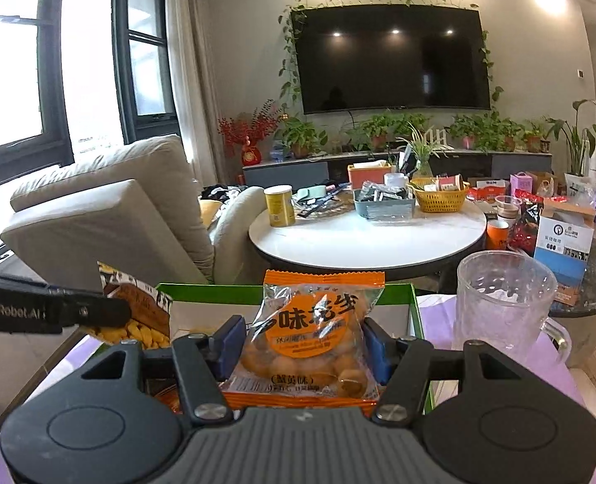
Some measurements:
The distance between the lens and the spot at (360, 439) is 47 mm.
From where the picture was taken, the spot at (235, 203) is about 936 mm away.
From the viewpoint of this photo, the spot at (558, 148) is 1942 mm away.
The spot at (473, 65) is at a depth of 1912 mm.
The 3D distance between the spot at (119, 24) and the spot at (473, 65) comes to 2629 mm.
